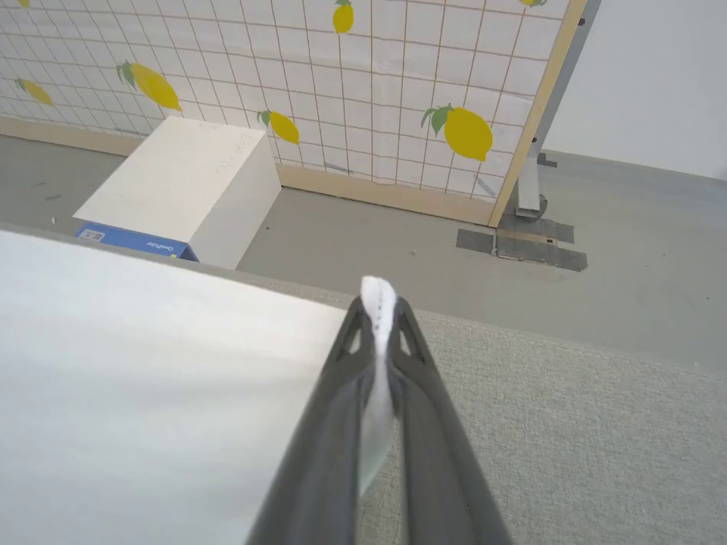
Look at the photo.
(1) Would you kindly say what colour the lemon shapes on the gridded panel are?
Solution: The lemon shapes are yellow with green leaves.
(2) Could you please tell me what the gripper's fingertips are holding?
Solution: The fingertips are pinching the corner of a white sheet of cloth-like material.
(3) How far into the scene is point (218, 56), counting from the camera?
Solution: 24.2 inches.
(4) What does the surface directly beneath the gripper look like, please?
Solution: It is a grey, finely speckled surface, partly covered by a white sheet.
